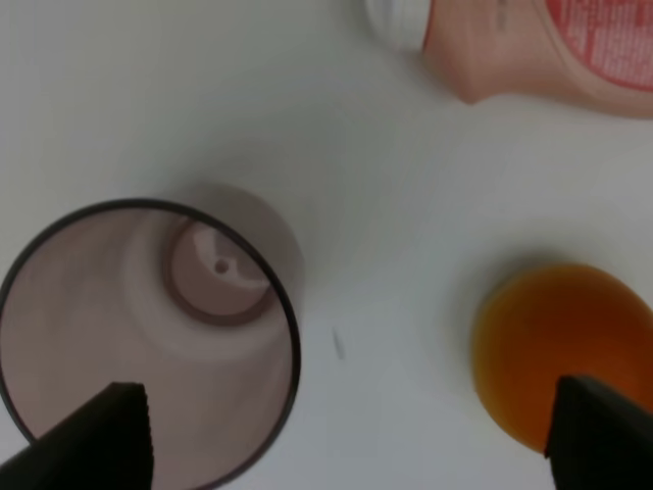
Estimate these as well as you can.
Operator: Looking at this image, is the white cap at 400,20 placed to the right or the left of the bottle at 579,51? Return JSON.
Robot: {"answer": "left"}
Operator: Assess: does a 68 mm forward motion of the gripper take the fingertips past the white cap at 400,20? Return JSON.
Robot: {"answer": false}
